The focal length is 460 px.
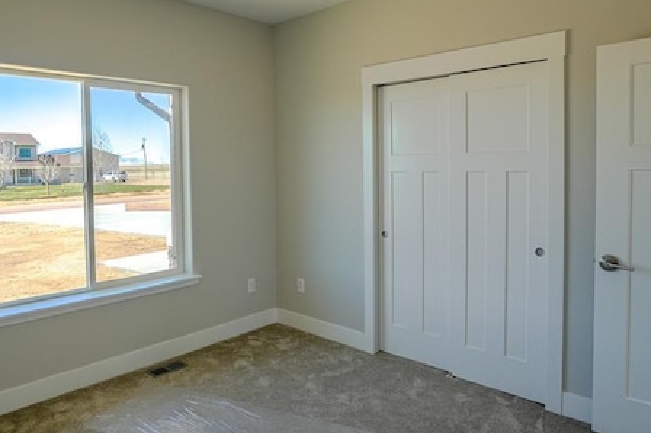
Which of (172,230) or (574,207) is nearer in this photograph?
(574,207)

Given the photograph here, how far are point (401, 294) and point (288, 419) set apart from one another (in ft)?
4.43

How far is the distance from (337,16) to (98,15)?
1829 millimetres

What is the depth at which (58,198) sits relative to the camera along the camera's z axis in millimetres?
2919

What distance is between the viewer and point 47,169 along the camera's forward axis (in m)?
2.84

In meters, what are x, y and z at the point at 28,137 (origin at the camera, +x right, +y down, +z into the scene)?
(-1.92, -0.51, 2.72)

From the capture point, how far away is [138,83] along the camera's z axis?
128 inches

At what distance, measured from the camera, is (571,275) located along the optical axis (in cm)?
285

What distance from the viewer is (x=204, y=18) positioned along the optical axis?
3537mm

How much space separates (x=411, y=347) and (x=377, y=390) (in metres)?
0.59

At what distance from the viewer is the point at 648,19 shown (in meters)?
2.50

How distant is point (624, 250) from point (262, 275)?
2.71 metres

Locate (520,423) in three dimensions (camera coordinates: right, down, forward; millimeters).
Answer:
(1075, 1152, 2794)

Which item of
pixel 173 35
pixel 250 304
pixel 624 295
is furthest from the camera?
pixel 250 304

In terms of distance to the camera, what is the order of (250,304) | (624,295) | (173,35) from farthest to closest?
(250,304)
(173,35)
(624,295)

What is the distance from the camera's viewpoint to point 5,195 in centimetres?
264

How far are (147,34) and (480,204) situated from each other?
264 centimetres

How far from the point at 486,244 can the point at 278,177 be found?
1.92 m

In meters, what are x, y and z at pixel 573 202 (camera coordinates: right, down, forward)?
(1.40, -0.09, 2.81)

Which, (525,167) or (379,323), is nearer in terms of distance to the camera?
(525,167)

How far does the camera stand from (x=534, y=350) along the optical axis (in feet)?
9.96

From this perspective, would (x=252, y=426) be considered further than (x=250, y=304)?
No

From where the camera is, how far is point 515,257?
121 inches
